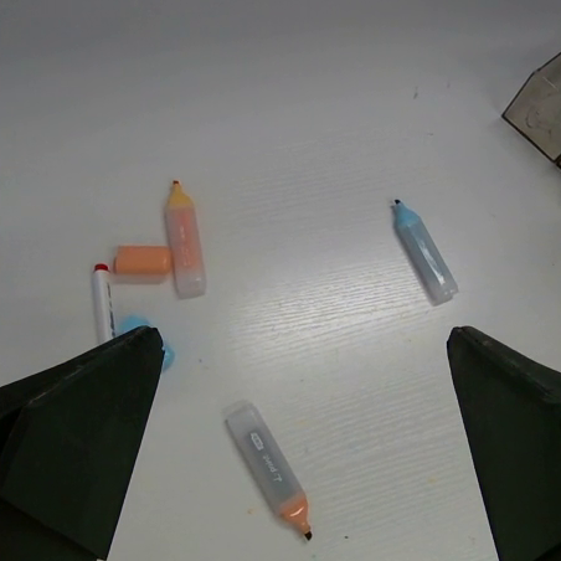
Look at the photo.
How far ahead along the tool axis is the orange highlighter seen at (287, 499) from the TCP?
about 0.013 metres
I need to line up with the orange highlighter seen at (287, 499). How far sideways?
left 0.019 metres
Need depth of the white marker seen at (102, 297) from the camera.
about 0.369 metres
Lateral offset, tool tip to the white marker seen at (102, 297)?
left 0.162 metres
